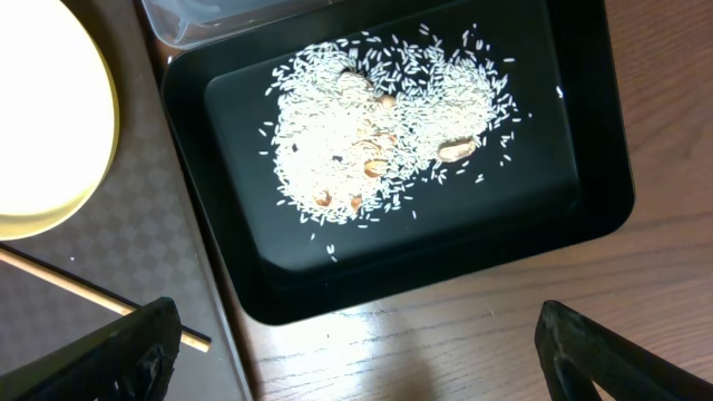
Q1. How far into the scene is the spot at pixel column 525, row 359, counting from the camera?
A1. It's about 29.9 cm away.

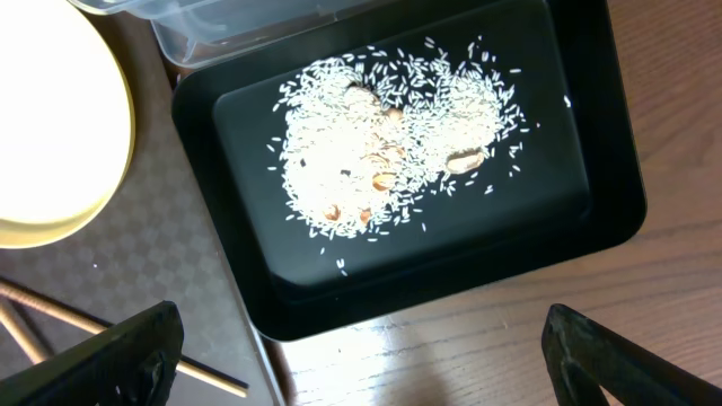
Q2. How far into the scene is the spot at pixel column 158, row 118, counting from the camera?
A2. It's about 26.4 cm away.

